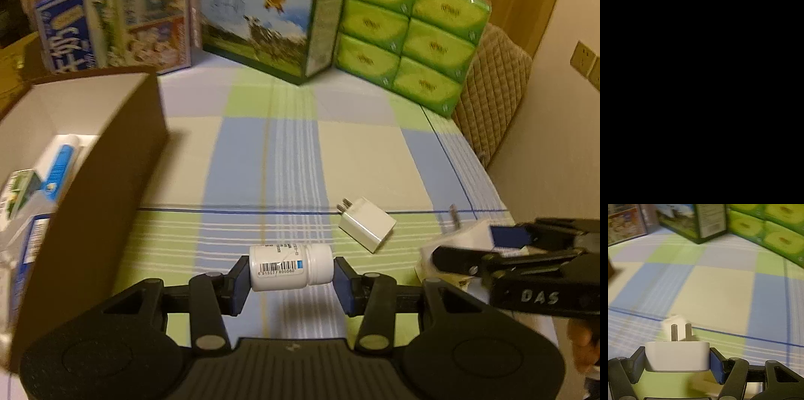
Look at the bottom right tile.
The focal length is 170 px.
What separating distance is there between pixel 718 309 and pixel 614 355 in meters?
0.206

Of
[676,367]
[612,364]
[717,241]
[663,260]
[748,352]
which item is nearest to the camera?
[612,364]

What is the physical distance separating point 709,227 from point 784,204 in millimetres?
229

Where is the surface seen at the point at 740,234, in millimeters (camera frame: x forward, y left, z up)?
(494, -110, 204)

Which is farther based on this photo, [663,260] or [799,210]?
[663,260]

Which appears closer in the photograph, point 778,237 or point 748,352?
point 748,352

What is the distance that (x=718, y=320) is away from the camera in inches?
11.73

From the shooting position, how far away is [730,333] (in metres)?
0.278

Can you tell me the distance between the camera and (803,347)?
24.7cm

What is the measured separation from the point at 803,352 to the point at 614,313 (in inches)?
14.57

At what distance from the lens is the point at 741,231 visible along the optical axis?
481 millimetres

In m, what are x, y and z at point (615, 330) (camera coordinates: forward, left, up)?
(0.292, 0.172, -0.055)

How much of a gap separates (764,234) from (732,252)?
103mm

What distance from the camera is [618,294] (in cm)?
36.3

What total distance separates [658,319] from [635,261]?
24.2cm

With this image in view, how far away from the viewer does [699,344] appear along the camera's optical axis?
12.5 cm

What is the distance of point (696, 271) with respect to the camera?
0.396 meters

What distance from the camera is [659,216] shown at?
0.585 metres

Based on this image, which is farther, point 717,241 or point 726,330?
point 717,241

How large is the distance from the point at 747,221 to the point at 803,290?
245 mm

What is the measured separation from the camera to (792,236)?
1.175 ft

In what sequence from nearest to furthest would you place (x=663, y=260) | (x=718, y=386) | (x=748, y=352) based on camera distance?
(x=718, y=386) < (x=748, y=352) < (x=663, y=260)

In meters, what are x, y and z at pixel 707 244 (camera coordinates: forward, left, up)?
(0.483, -0.009, 0.167)
